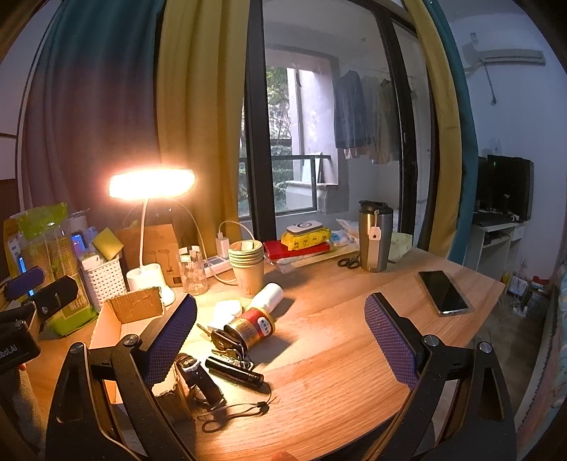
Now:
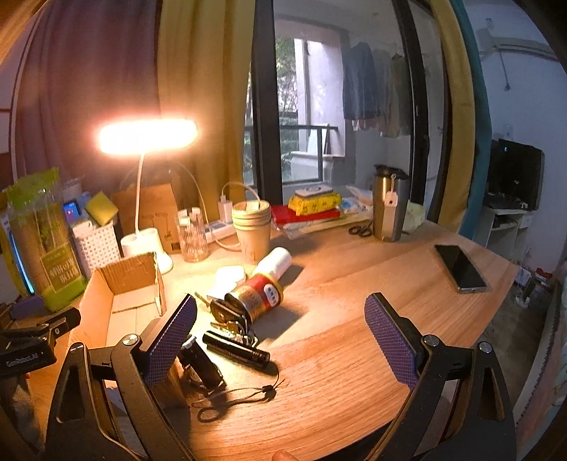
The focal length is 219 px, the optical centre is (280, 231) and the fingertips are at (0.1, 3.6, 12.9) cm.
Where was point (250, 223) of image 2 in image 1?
[245, 261]
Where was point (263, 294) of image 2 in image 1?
[257, 325]
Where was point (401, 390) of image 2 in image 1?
[380, 405]
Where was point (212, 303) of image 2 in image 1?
[213, 333]
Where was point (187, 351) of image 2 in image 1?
[193, 373]
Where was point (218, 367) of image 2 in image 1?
[220, 387]
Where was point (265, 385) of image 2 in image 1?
[259, 401]
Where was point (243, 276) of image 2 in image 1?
[239, 309]
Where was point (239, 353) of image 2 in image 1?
[237, 375]
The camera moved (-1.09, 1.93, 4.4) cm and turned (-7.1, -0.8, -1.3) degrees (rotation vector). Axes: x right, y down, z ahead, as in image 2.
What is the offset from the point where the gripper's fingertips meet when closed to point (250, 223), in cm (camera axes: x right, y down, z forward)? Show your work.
In image 1: (245, 261)
Lens distortion: too large to triangulate
Estimated depth: about 37.9 cm
Right of the camera = (x - centre x) * depth / focal length = (250 - 280) * 37.9 / 219 = -5.2 cm
Down from the camera = (y - centre y) * depth / focal length = (223 - 231) * 37.9 / 219 = -1.4 cm
From the fingertips = (right, down, depth) - fingertips = (-5.2, -1.4, 37.9) - (0.1, 3.6, 12.9) = (-5.3, -5.0, 25.0) cm
Is that point where the fingertips would close? no
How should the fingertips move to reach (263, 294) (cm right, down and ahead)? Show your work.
In image 1: (257, 325)
Lens distortion: small
Corrected for the turn = (257, 325) rotated by (7.1, 0.8, 1.3) degrees = (259, 294)
Disparity in x = 259 - 263 = -4 px, too small to triangulate
Estimated depth: about 27.4 cm
Right of the camera = (x - centre x) * depth / focal length = (263 - 280) * 27.4 / 219 = -2.1 cm
Down from the camera = (y - centre y) * depth / focal length = (294 - 231) * 27.4 / 219 = 7.9 cm
From the fingertips = (right, down, depth) - fingertips = (-2.1, 7.9, 27.4) - (0.1, 3.6, 12.9) = (-2.2, 4.3, 14.5) cm
Is that point where the fingertips would close? no
